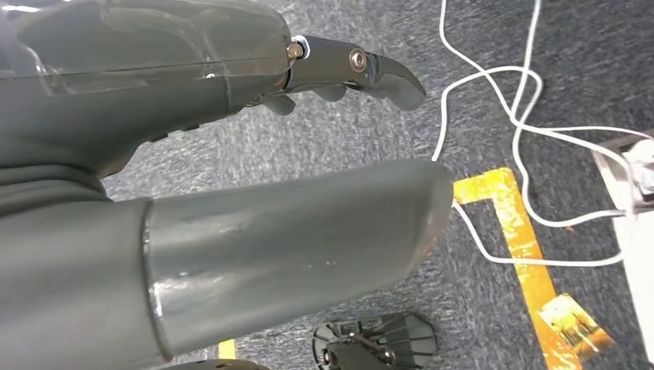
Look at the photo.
Operator: How far apart, point to point, are the point at <450, 104> and the point at <312, 111>? Report lengths in m.
Robot: about 0.311 metres
Operator: Checking: how far is the point at <295, 135> from my camera right now? Report lengths in m.
Robot: about 0.804 metres
Operator: Of the point at <498, 216> and the point at <312, 111>, which is a longer way from the camera?
Robot: the point at <312, 111>
Operator: How big is the depth gap between the point at <450, 104> and the point at <599, 228>? Report lengths in m.
Robot: about 0.132 metres
Operator: I want to know how far the point at <443, 352> is from the camera. Report lengths in m.
Robot: about 0.590 metres
Operator: Camera-to-point at <475, 301> range? Report lengths in m.
Robot: about 0.580 metres
